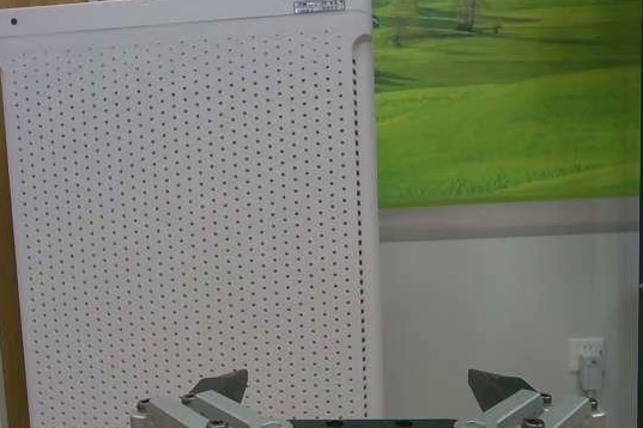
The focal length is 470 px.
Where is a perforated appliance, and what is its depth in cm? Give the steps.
Location: (190, 216)
Endpoints: (19, 285), (378, 255)
Size in the image = √((378 - 19)² + (285 - 255)²) = 360 px
Actual size ≈ 55.3 cm
Distance = focal length · actual size / size in the image = 470 · 55.3 / 360 = 72.2 cm
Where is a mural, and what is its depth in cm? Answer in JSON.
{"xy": [501, 85], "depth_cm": 113.7}
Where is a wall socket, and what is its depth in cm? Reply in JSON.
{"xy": [587, 362], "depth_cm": 114.7}
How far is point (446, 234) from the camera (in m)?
1.182
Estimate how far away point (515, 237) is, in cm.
116.4
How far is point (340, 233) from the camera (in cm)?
66.9
